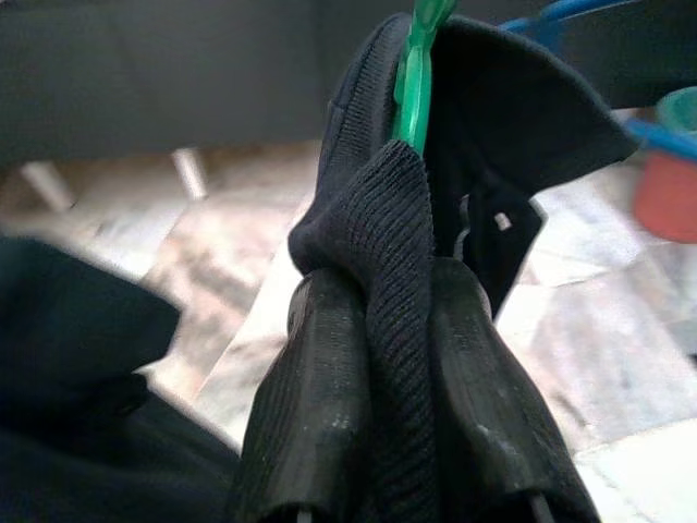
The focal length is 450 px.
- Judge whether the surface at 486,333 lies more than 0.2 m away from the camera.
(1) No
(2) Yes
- 1
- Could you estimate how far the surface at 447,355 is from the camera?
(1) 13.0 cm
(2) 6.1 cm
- 2
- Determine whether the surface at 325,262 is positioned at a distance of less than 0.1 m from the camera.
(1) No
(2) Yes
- 2
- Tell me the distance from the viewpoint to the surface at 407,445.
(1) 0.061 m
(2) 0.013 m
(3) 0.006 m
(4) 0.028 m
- 1
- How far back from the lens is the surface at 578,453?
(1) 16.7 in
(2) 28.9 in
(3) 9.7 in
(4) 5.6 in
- 2
